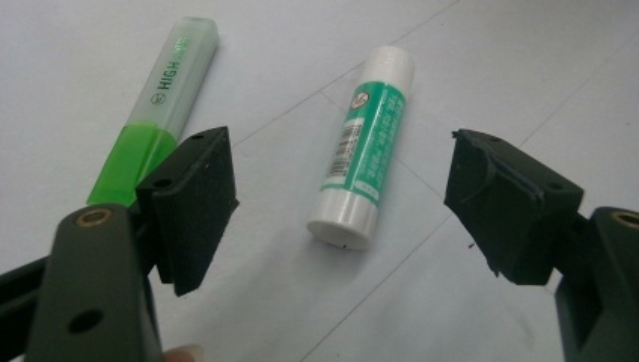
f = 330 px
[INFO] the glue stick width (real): 2 cm
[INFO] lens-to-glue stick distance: 12 cm
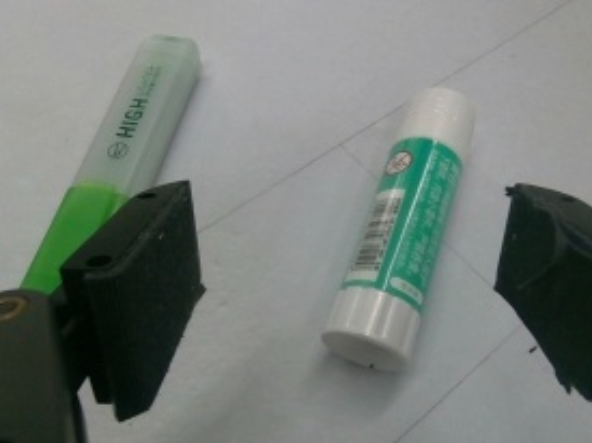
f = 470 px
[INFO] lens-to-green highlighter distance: 16 cm
